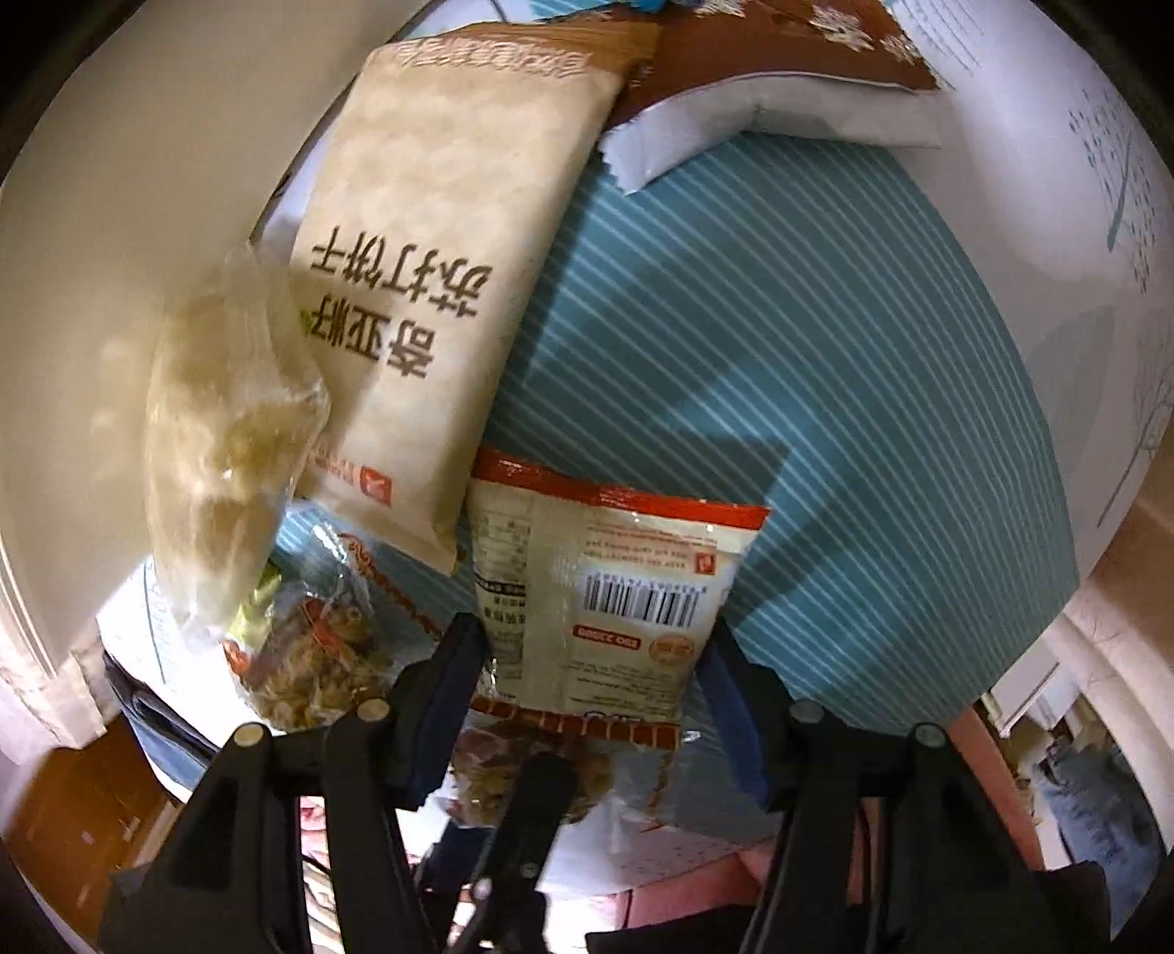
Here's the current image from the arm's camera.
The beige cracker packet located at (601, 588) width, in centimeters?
About 5.8 centimeters.

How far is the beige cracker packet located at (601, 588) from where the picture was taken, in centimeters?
About 10.0 centimeters.

